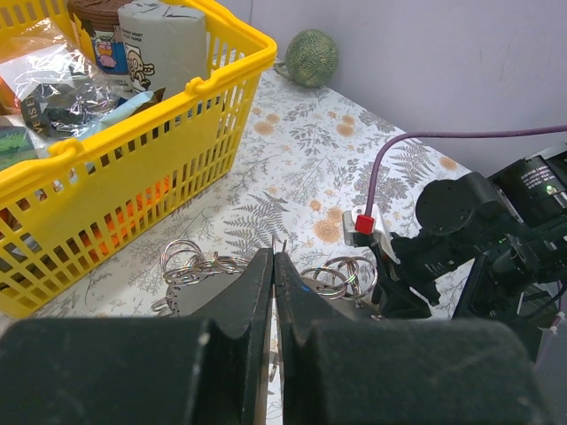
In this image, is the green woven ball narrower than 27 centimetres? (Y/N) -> Y
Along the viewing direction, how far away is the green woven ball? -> Approximately 74.3 centimetres
